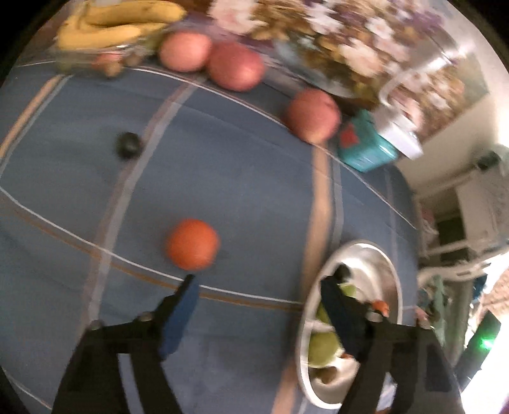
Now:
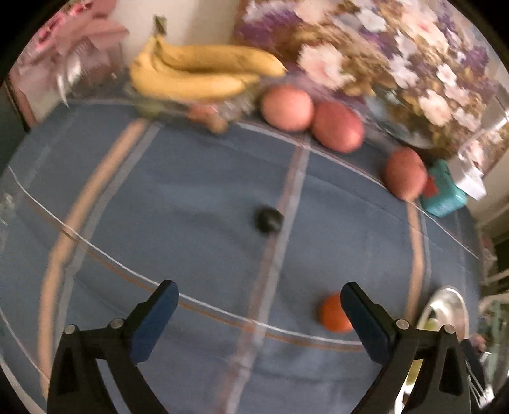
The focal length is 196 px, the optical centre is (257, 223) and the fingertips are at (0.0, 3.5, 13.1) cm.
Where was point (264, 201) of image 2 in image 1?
[130, 129]
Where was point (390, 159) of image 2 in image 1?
[294, 99]
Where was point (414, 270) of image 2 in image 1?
[314, 214]
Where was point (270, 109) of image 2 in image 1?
[165, 51]
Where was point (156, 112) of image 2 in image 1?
[70, 65]
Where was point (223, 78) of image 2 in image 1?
[124, 27]
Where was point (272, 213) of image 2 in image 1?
[130, 137]
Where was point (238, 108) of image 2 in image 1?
[135, 53]
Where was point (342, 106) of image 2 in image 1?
[242, 47]
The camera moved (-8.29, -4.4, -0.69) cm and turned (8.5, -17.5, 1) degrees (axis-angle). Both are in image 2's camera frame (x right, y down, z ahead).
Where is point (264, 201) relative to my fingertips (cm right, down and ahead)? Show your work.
In image 1: (130, 129)
Lens distortion: too large to triangulate
Depth ≈ 20.2 cm
Right of the camera = (x − centre x) × depth / focal length = (264 − 257) × 20.2 / 196 = 0.7 cm
Down from the camera = (y − centre y) × depth / focal length = (201 − 223) × 20.2 / 196 = -2.3 cm
Offset = (right, down, depth) − fingertips = (0.7, -2.3, 20.2) − (0.0, 3.5, 13.1) = (0.7, -5.8, 7.1) cm
Between the fingers? no
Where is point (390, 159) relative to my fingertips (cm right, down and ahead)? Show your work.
In image 1: (294, 99)
Lens distortion: too large to triangulate
Depth ≈ 23.3 cm
Right of the camera ≈ 20.1 cm
Down from the camera ≈ -9.7 cm
Offset = (right, down, depth) − fingertips = (20.1, -9.7, 23.3) − (0.0, 3.5, 13.1) = (20.1, -13.2, 10.2) cm
Between the fingers? no
